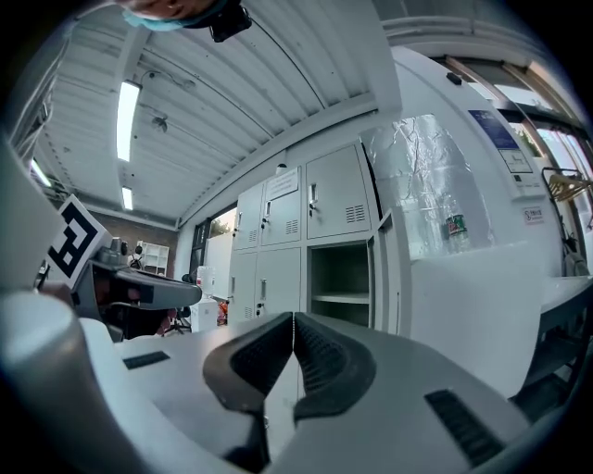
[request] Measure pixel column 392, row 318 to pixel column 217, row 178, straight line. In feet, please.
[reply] 9.3ft
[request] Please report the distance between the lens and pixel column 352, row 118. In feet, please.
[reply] 3.7ft
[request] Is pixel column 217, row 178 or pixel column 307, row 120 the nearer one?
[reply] pixel column 307, row 120
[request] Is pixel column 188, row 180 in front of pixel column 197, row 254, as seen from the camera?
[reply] yep
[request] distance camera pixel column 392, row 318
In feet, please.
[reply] 0.8ft
